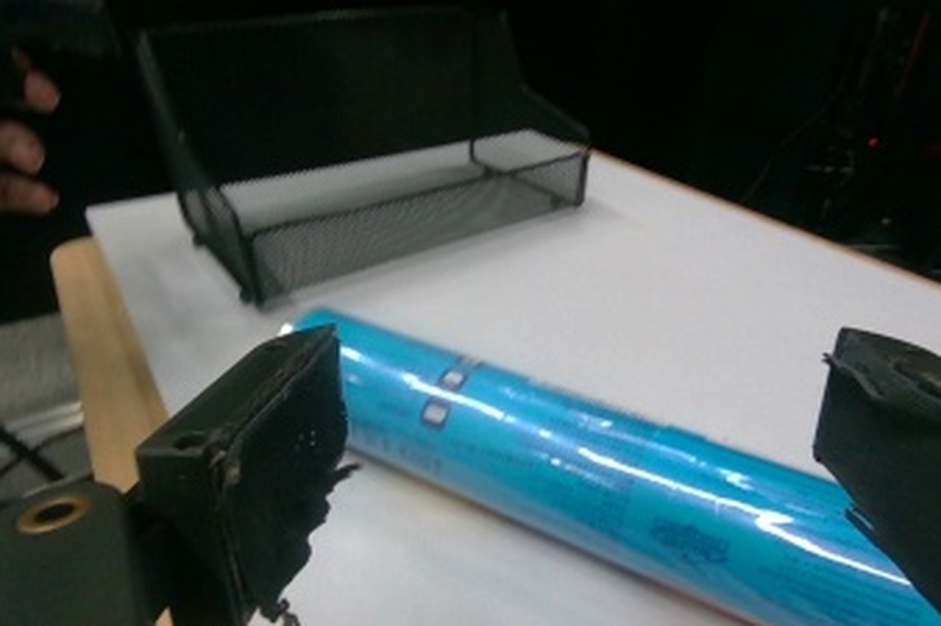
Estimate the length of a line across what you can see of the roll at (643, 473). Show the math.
Physical span ≈ 5.7 cm
Edges: (606, 561), (664, 425)
Apparent span = √((664 - 606)² + (561 - 425)²) = 148 px
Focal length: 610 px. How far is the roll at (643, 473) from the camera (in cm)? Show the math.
Distance = focal length · physical span / apparent span = 610 · 5.7 / 148 = 23.5 cm
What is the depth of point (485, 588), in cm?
24.3
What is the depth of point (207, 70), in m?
0.517
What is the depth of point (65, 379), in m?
1.303
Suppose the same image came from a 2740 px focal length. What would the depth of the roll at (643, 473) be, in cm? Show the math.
Distance = focal length · physical span / apparent span = 2740 · 5.7 / 148 = 105.5 cm
